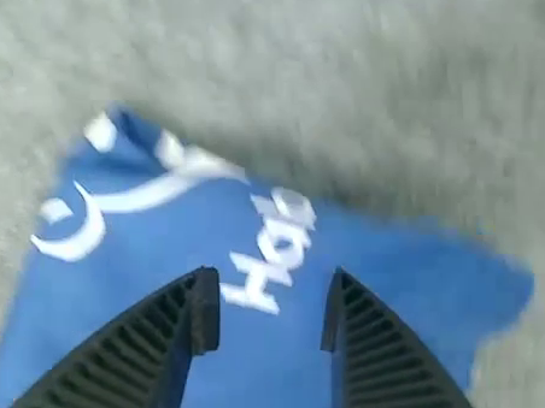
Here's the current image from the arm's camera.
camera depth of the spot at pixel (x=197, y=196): 18.3 centimetres
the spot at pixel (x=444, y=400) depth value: 9.0 centimetres
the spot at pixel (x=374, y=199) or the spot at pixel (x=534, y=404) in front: the spot at pixel (x=374, y=199)
